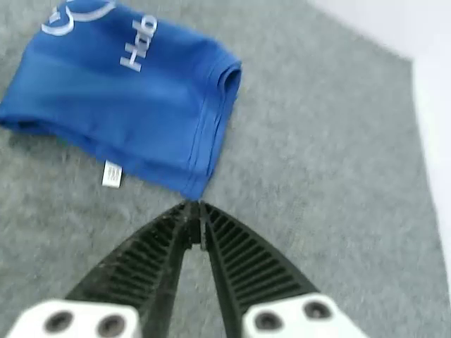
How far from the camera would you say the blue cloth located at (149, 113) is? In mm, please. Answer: 294 millimeters
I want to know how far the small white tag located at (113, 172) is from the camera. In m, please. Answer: 0.27 meters
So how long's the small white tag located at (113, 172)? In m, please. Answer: 0.02 meters
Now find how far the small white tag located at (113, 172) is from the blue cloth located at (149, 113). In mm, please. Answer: 64 millimeters
